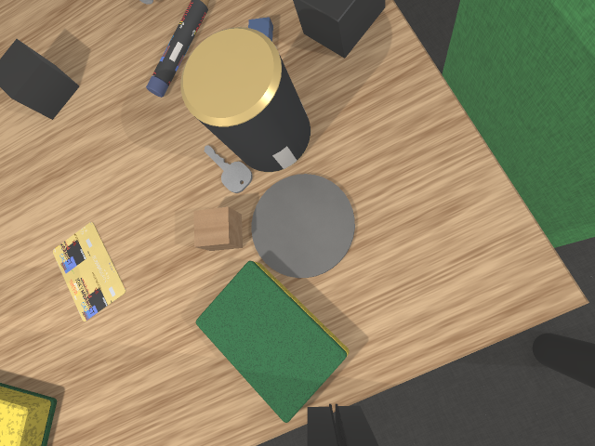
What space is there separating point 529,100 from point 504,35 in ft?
0.50

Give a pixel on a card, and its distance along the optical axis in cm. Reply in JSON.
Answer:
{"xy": [88, 271], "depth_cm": 38.4}

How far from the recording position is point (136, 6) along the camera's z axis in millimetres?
433

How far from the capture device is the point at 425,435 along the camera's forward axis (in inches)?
42.14

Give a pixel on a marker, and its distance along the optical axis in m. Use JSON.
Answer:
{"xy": [178, 47], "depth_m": 0.389}

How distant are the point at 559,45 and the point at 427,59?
0.52 meters

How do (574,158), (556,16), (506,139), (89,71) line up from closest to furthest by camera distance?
(89,71) → (556,16) → (574,158) → (506,139)

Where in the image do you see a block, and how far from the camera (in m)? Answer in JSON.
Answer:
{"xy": [337, 21], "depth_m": 0.313}

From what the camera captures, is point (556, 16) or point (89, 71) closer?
point (89, 71)

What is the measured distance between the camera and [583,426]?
0.99 metres

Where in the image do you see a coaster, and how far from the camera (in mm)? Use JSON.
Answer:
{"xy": [303, 226], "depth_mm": 339}

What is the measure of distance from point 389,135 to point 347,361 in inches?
7.78

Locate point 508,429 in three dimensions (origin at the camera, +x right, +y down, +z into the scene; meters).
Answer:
(0.565, 0.555, 1.028)

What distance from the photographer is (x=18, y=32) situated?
46.8 centimetres

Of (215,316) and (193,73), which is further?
(215,316)

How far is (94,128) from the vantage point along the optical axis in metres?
0.41

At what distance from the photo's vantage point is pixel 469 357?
108.0cm

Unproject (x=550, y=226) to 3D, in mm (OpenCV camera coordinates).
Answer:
(682, 9, 1032)

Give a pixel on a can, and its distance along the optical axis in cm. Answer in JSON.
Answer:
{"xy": [246, 98], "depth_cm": 25.3}

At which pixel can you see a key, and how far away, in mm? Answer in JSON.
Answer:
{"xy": [231, 172], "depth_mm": 364}

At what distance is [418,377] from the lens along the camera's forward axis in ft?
3.61

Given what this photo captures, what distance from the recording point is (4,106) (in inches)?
17.77

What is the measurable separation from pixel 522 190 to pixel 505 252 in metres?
0.93
